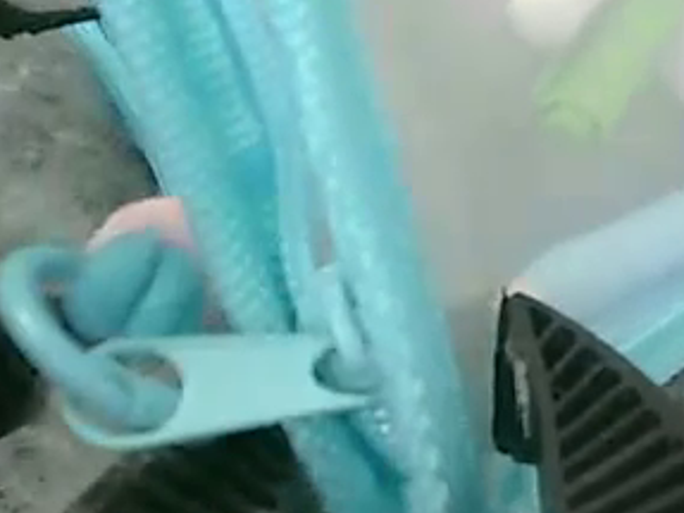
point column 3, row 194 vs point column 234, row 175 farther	point column 3, row 194
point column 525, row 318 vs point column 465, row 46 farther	point column 465, row 46
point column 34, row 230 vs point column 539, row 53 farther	point column 34, row 230
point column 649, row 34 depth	20 centimeters
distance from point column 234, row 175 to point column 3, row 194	13 centimeters
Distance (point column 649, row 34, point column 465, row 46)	5 centimeters
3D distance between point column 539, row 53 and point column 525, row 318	8 centimeters
